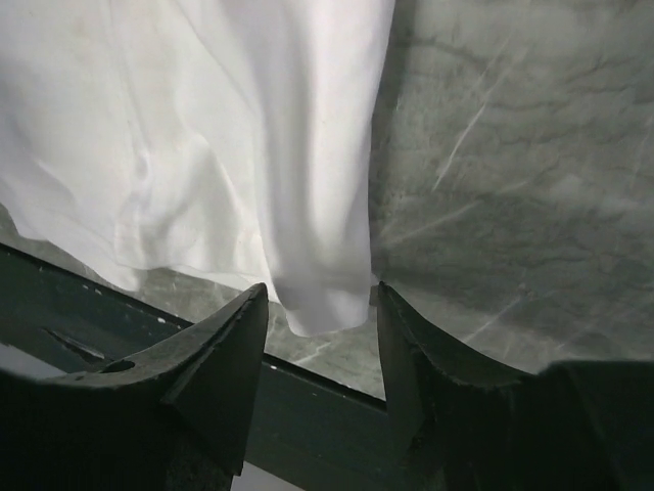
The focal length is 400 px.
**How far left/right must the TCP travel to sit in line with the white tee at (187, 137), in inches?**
Left: 2.2 in

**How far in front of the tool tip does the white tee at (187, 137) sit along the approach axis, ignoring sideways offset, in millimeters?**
Roughly 55 mm

